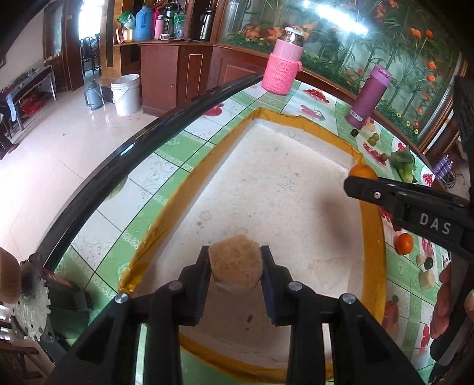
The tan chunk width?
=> 28 mm
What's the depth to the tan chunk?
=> 95 mm
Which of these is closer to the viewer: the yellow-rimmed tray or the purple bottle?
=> The yellow-rimmed tray
